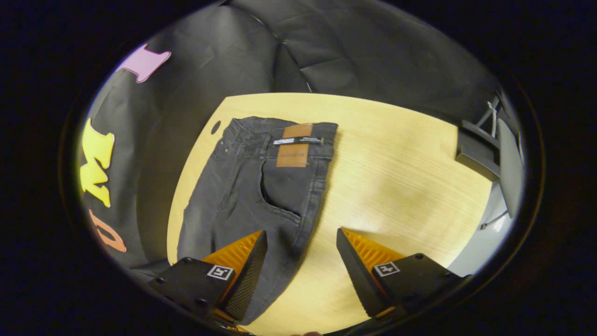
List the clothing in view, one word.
Jeans
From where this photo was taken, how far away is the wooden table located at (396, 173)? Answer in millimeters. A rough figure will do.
132
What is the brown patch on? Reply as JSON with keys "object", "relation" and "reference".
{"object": "brown patch", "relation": "on", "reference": "dark pants"}
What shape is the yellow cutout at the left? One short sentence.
It is shaped like a letter W or M.
